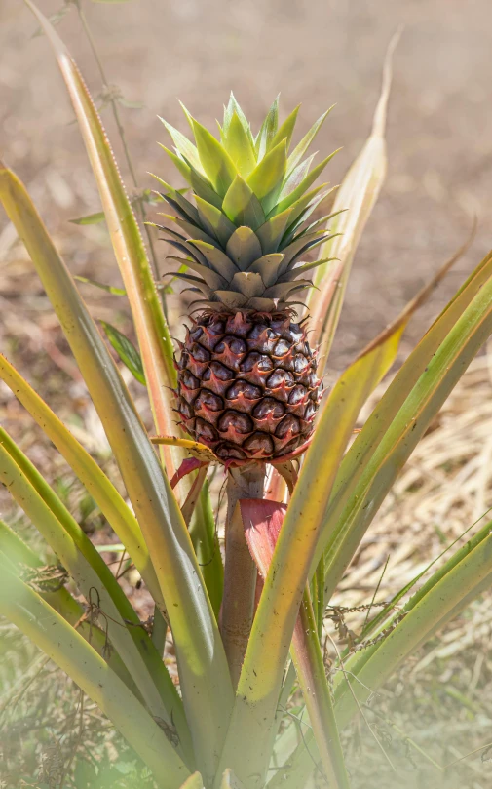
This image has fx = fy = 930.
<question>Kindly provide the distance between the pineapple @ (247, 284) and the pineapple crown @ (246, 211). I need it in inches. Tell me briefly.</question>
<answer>Approximately 1.8 inches.</answer>
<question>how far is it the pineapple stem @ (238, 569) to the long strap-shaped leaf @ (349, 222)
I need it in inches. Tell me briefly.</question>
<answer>approx 12.1 inches</answer>
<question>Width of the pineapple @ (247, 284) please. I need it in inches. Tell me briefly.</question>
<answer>About 3.5 inches across.</answer>
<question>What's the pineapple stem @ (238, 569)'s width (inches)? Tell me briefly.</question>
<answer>Around 0.8 inches across.</answer>
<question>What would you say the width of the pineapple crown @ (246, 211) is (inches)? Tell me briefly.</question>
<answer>Best guess: 5.6 inches.</answer>
